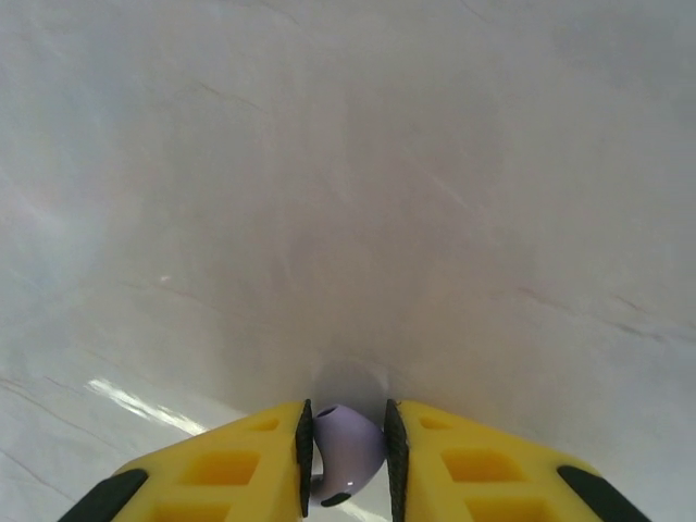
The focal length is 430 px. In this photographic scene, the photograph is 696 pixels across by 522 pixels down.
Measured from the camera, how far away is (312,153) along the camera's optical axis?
7.7 centimetres

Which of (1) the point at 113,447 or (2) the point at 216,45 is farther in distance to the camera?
(1) the point at 113,447

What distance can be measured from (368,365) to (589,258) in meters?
0.047

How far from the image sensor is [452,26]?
2.65 inches

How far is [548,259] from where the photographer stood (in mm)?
77

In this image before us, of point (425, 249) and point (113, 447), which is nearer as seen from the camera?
point (425, 249)

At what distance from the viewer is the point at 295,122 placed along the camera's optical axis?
76 millimetres

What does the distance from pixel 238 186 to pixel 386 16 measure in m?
0.039

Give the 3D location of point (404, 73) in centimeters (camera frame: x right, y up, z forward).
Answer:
(1.0, 3.1, 7.1)

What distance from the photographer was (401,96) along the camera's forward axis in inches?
2.82

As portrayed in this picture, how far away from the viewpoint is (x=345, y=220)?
8.0cm

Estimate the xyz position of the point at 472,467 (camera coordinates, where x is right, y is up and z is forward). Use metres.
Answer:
(0.021, -0.034, 0.070)

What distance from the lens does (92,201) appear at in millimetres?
87

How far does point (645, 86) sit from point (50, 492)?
16.5 centimetres

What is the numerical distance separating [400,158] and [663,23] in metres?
0.043

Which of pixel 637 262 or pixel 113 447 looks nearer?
pixel 637 262

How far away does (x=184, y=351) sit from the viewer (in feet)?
0.312
